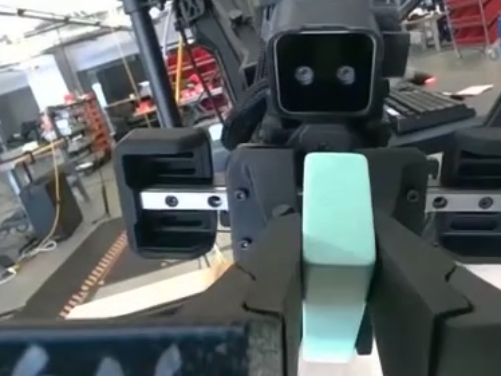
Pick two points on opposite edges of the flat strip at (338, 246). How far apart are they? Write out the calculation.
Actual span ≈ 5.3 cm
Edge pixels: (338, 153), (338, 361)
Apparent span = 361 − 153 = 208 px
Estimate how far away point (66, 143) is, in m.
4.69
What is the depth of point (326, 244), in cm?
9.0
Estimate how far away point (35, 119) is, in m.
4.89
